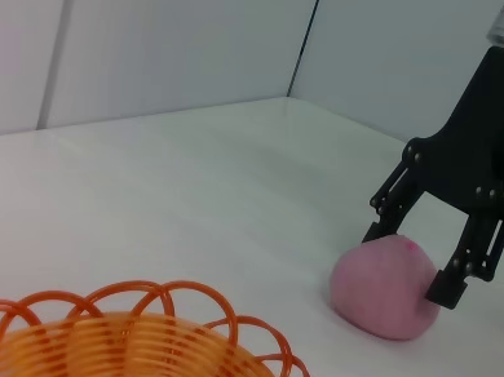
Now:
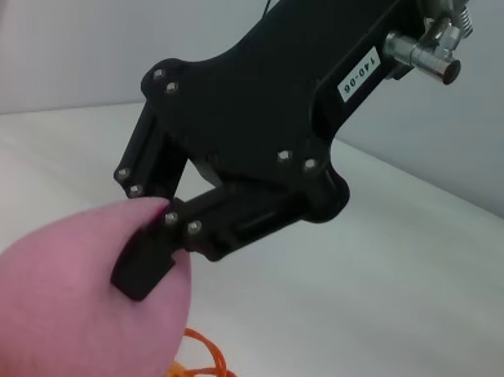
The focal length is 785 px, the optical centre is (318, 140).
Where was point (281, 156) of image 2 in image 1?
moved
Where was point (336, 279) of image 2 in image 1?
hidden
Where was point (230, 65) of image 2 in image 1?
moved
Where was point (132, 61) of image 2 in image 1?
[189, 68]
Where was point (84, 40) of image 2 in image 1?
[144, 50]
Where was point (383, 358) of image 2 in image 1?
[445, 345]
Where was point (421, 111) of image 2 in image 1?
hidden
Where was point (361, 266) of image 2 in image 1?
hidden
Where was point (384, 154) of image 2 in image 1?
hidden
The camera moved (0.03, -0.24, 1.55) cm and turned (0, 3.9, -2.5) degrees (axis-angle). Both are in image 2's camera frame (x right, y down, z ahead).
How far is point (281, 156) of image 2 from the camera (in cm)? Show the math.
Same point in image 1: it moved, so can't triangulate
Depth ≈ 21.8 cm
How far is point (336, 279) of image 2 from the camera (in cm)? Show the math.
Same point in image 1: hidden, so can't triangulate
Depth ≈ 54.2 cm
